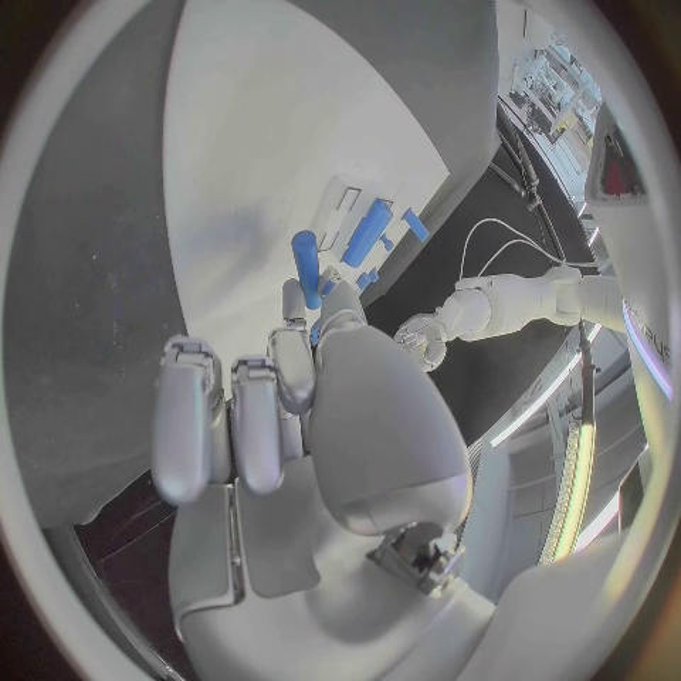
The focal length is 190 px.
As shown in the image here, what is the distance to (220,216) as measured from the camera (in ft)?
0.282

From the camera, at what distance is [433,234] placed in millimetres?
642

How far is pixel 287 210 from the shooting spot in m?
0.120

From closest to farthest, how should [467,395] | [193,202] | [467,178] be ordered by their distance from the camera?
[193,202] < [467,178] < [467,395]

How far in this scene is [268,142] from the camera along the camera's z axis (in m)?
0.074

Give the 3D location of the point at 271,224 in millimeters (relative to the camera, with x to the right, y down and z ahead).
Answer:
(-43, -64, 119)

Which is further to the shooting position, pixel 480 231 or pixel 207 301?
pixel 480 231

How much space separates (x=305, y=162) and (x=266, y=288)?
100 millimetres

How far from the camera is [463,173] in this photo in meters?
0.322

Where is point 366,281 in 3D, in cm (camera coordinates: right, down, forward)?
(5.8, -8.2, 33.0)

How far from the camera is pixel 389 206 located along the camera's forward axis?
17.0 cm

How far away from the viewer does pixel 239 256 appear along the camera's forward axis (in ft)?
0.389

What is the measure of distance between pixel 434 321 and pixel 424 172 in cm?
23.8

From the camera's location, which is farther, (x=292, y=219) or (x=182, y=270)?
(x=292, y=219)

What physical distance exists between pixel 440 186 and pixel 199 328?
16.50 inches

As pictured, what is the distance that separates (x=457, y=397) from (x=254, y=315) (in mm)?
1172

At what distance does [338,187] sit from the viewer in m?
0.127

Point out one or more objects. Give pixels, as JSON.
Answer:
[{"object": "small blue peg", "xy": [305, 258]}]
